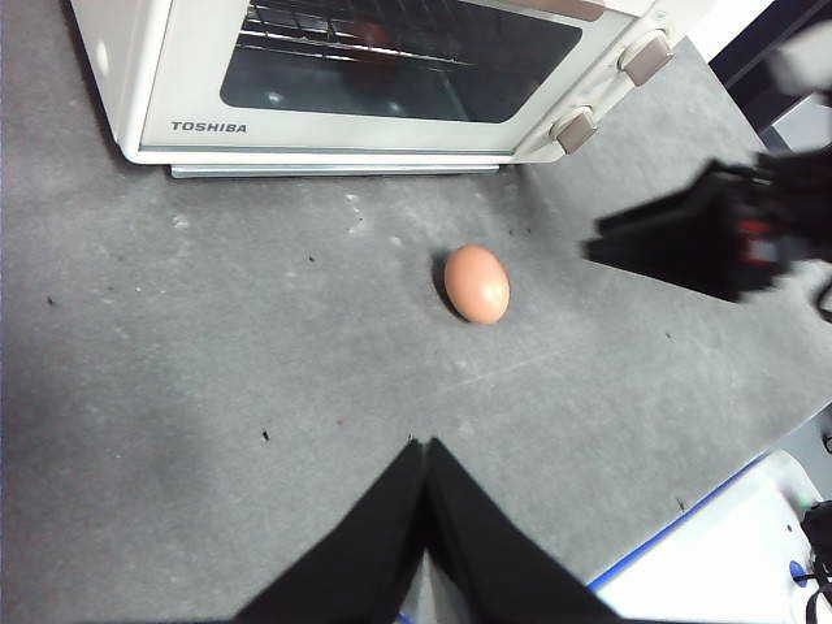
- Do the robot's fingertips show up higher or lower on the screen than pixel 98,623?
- higher
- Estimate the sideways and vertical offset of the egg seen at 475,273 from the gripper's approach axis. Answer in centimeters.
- right: 3.4 centimeters, down: 4.8 centimeters
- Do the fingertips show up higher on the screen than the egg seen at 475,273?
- no
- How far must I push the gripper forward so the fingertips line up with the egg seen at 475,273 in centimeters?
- approximately 29.3 centimeters
